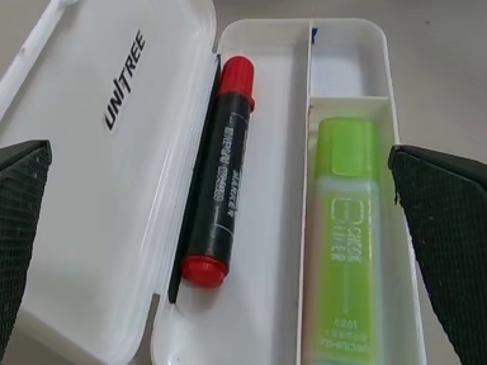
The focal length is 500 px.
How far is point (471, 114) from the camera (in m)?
0.23
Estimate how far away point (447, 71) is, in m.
0.24
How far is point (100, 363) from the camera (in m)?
0.14
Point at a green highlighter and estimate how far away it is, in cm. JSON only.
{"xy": [343, 358], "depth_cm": 15.1}
